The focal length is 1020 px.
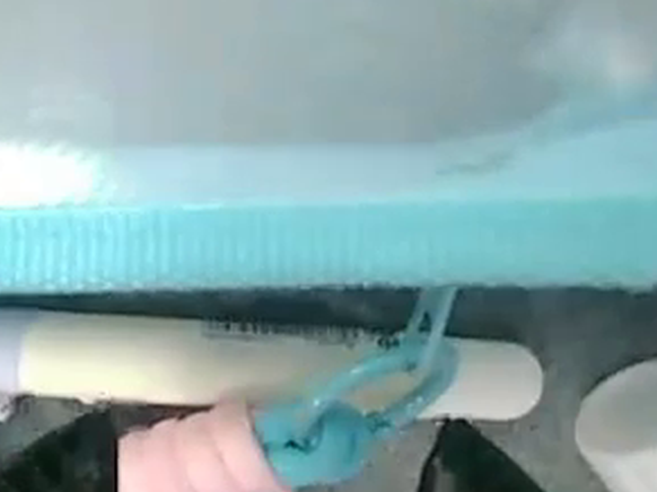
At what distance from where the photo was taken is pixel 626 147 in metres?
0.144

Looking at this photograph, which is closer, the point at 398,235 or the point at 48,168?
the point at 398,235

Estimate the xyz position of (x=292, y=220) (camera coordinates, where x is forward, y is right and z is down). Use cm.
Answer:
(11.5, -0.4, -0.3)

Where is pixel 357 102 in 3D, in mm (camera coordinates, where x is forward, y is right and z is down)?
(138, 4, -19)

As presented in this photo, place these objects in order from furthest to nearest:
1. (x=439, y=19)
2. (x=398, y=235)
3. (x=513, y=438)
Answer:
(x=513, y=438) > (x=439, y=19) > (x=398, y=235)

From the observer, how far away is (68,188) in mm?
138

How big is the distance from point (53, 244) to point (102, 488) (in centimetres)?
2.9

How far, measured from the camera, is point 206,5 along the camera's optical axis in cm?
13.2

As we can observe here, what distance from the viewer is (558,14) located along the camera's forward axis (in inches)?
5.42

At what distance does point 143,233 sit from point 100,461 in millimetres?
28

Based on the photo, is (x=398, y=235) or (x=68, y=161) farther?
(x=68, y=161)

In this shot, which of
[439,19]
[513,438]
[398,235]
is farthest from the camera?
[513,438]

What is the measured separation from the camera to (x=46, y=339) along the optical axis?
0.457 feet

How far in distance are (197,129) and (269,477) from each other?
48 millimetres

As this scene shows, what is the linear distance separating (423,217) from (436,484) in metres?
0.031

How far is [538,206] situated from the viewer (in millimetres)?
118

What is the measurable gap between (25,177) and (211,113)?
0.027 metres

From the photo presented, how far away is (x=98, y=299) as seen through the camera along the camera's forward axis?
143mm

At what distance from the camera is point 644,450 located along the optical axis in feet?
0.461

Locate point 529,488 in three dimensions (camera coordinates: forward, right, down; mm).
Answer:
(116, 22, 27)

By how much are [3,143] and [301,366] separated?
0.051 meters

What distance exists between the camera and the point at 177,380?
0.141 metres

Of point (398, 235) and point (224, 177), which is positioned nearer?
point (398, 235)
